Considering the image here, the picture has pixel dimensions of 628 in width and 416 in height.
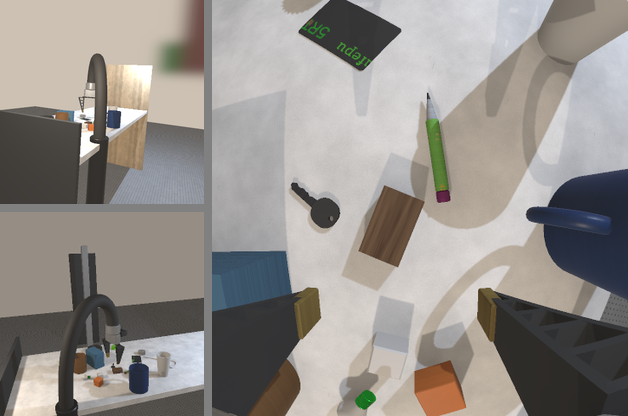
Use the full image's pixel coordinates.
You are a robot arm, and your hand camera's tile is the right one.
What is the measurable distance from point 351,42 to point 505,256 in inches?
8.80

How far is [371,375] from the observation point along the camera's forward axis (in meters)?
0.209

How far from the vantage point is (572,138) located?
207 mm

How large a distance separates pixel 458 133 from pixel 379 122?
0.062 meters

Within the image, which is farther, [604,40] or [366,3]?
[366,3]

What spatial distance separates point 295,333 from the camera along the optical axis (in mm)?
97

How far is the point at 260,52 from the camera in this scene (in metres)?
0.203

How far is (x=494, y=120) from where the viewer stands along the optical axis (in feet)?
0.677

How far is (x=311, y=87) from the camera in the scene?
205 millimetres

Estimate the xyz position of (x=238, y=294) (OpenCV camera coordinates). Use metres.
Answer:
(-0.110, 0.052, 0.134)

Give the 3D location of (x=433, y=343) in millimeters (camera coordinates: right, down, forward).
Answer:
(11, 114, 209)

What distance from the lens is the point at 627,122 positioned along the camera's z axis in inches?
8.17

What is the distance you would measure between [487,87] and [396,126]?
0.271ft

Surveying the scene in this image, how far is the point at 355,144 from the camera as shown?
0.206m

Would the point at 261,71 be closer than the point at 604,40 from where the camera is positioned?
No

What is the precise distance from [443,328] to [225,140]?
258mm

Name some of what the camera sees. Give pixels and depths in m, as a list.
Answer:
- mug [612,250]: 0.119 m
- bulb [357,405]: 0.190 m
- block [391,226]: 0.189 m
- key [319,208]: 0.203 m
- pen [436,154]: 0.196 m

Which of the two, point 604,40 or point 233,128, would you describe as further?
point 233,128
